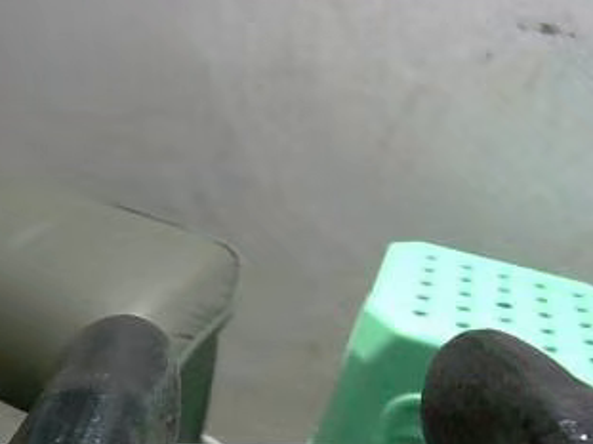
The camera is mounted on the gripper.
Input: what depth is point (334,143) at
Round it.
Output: Depth: 107 cm.
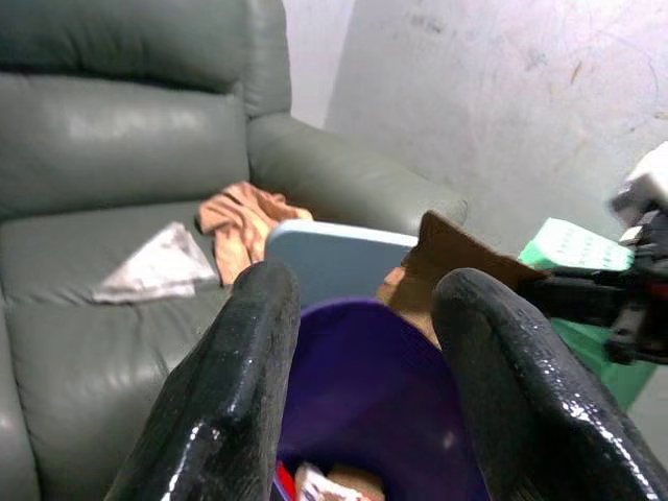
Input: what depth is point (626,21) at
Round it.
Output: Depth: 89 cm.
